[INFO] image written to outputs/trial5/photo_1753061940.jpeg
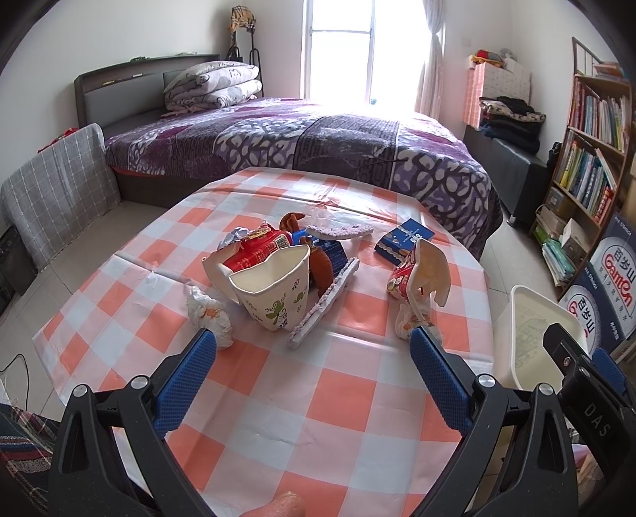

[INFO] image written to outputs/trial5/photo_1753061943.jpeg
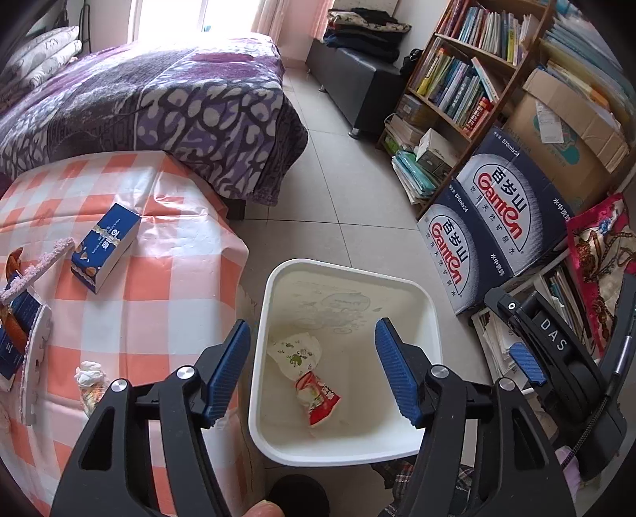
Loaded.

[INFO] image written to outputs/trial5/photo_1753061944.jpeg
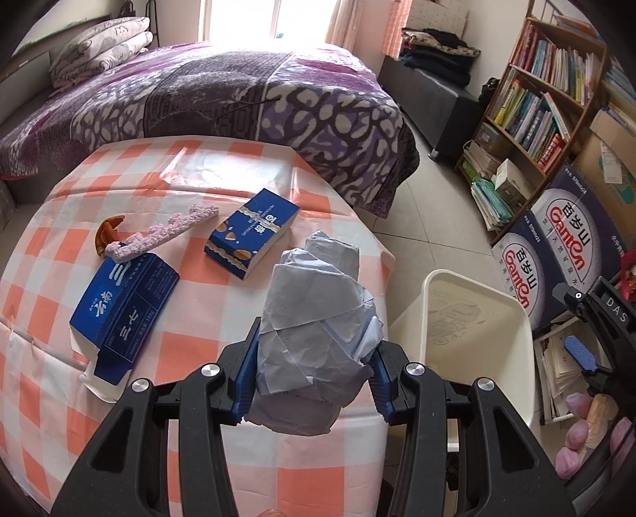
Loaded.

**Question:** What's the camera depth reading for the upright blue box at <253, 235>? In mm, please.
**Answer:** 245 millimeters

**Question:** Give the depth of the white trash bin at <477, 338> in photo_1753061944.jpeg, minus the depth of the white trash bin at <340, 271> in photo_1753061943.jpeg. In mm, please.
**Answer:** 68 millimeters

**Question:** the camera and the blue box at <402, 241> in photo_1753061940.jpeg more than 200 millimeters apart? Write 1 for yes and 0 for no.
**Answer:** 1

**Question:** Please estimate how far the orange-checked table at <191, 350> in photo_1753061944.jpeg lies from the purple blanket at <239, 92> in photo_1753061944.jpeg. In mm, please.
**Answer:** 431 millimeters

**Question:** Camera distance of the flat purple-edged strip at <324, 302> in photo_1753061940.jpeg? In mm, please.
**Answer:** 259 millimeters

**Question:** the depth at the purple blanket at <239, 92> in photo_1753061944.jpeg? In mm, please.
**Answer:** 358 millimeters

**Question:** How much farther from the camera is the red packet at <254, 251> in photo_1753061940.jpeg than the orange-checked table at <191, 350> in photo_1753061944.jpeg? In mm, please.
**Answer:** 66 millimeters

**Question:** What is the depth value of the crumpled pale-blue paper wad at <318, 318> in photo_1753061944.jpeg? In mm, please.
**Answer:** 92 millimeters

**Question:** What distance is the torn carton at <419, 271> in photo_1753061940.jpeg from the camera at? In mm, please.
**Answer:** 237 millimeters

